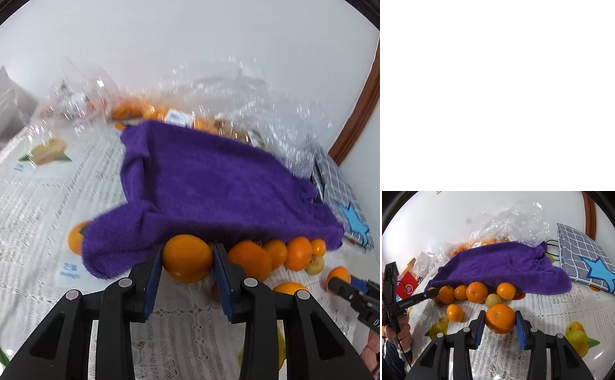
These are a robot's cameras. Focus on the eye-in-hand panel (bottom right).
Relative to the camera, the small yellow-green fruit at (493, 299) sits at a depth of 6 inches.
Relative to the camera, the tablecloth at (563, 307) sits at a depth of 5 inches.
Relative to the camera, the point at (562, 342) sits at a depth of 2 inches.
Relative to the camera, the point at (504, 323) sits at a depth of 4 inches.
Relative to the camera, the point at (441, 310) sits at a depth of 7 inches.
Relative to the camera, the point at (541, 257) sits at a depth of 8 inches.
